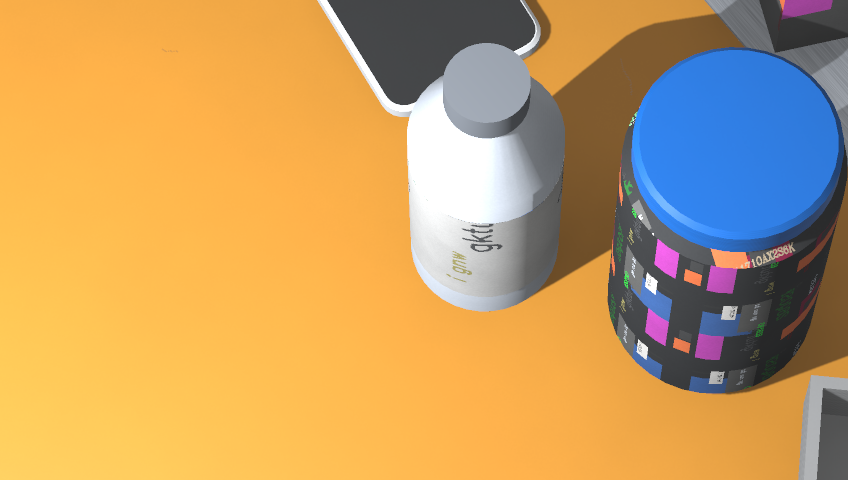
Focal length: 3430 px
[INFO] sensor-to-point (x=447, y=13) distance (feet): 4.4
[INFO] distance from camera to the jar at (x=724, y=219) (feet): 3.7
[INFO] range to point (x=286, y=46) (feet): 4.4
[INFO] real distance the jar at (x=724, y=219) to the bottle at (x=485, y=180) (feet): 0.3
[INFO] distance from camera to the bottle at (x=485, y=180) (feet): 3.9
[INFO] sensor-to-point (x=84, y=351) distance (feet): 4.2
